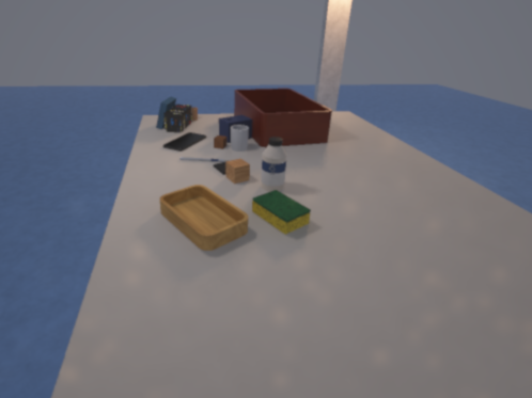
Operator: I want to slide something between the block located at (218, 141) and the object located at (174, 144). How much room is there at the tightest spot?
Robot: approximately 6.2 cm
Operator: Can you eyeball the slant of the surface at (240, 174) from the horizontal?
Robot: approximately 90 degrees
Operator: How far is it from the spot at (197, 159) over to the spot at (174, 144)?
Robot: approximately 13.1 cm
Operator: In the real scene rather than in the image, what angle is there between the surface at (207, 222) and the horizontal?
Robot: approximately 0 degrees
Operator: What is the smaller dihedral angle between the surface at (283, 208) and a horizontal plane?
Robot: approximately 0 degrees
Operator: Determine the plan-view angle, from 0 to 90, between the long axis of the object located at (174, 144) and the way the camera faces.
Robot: approximately 20 degrees
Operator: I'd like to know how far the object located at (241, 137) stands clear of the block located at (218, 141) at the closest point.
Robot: approximately 1.7 cm
